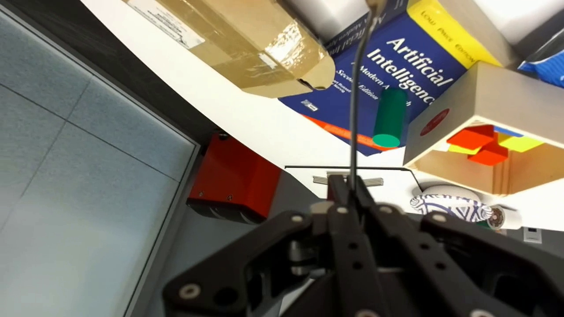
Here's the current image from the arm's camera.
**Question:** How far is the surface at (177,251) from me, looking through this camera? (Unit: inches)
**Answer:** That's 108.0 in.

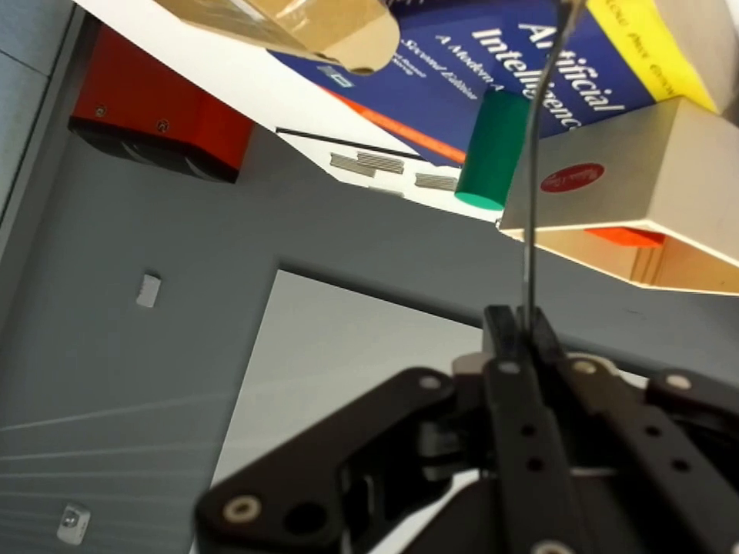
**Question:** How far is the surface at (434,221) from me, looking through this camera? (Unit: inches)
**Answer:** That's 77.4 in.

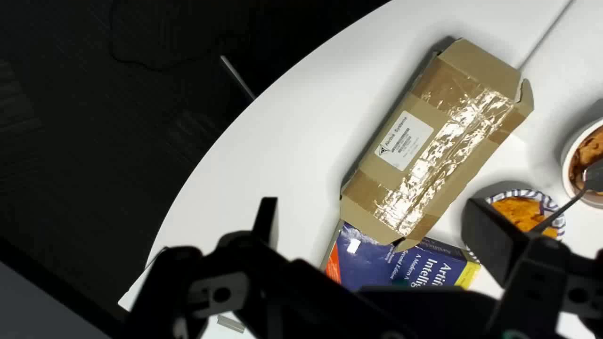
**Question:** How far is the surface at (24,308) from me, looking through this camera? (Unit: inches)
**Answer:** That's 62.0 in.

